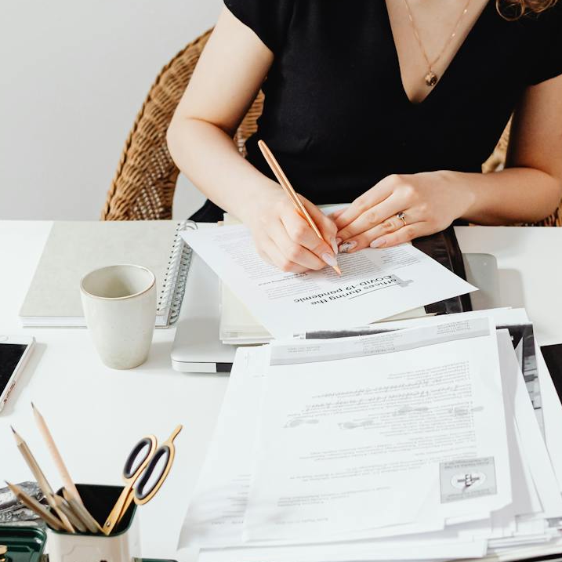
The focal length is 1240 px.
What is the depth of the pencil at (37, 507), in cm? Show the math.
Opposite edges: (15, 483), (73, 532)
Real size parallel to the image plane: about 5.9 cm
Size in the image = sqrt((73 - 15)^2 + (532 - 483)^2) = 76 px
Distance = focal length * real size / size in the image = 1240 * 5.9 / 76 = 96.3 cm
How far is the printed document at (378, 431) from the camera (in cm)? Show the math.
Opposite edges: (256, 437), (509, 437)
Real size parallel to the image plane: about 23.0 cm
Size in the image = 509 - 256 = 253 px
Distance = focal length * real size / size in the image = 1240 * 23.0 / 253 = 112.7 cm
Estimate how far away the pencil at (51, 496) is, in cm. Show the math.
Opposite edges: (12, 435), (77, 528)
Real size parallel to the image plane: about 8.9 cm
Size in the image = sqrt((77 - 12)^2 + (528 - 435)^2) = 113 px
Distance = focal length * real size / size in the image = 1240 * 8.9 / 113 = 97.7 cm
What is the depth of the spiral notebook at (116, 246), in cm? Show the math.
Opposite edges: (34, 272), (186, 275)
Real size parallel to the image plane: about 19.1 cm
Size in the image = sqrt((186 - 34)^2 + (275 - 272)^2) = 152 px
Distance = focal length * real size / size in the image = 1240 * 19.1 / 152 = 155.8 cm
